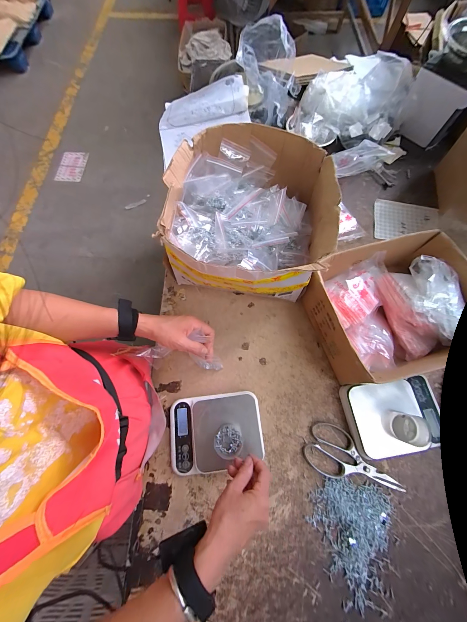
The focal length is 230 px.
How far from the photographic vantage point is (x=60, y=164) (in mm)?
1973

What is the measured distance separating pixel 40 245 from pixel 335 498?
7.804 feet

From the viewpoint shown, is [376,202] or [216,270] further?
[376,202]

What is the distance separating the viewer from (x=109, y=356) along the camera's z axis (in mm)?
452

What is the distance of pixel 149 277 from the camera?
5.930 ft

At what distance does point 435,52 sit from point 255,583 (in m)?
1.444

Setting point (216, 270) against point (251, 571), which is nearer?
point (216, 270)

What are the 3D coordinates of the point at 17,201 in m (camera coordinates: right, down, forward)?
(-1.763, -0.893, 1.862)

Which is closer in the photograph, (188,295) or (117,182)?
(188,295)

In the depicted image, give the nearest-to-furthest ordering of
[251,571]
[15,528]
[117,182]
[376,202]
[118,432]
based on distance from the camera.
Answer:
1. [15,528]
2. [118,432]
3. [251,571]
4. [376,202]
5. [117,182]

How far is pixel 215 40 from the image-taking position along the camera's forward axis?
5.047 feet

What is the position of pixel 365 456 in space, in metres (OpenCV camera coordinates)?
(0.272, 0.302, 0.472)

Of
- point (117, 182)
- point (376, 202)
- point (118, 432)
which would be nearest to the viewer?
point (118, 432)

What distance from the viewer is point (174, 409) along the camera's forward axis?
0.502 metres

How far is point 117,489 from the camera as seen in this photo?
360 millimetres

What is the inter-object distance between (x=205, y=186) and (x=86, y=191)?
1.949 meters

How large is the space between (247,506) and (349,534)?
0.912 ft

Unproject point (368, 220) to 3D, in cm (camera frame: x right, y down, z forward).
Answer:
(40.1, -26.7, 67.7)

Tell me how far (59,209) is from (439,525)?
2653mm

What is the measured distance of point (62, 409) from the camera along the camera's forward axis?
0.244m

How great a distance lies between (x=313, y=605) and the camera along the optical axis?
1.358 feet

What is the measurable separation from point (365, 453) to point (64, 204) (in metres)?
2.482

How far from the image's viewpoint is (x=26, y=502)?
183 mm
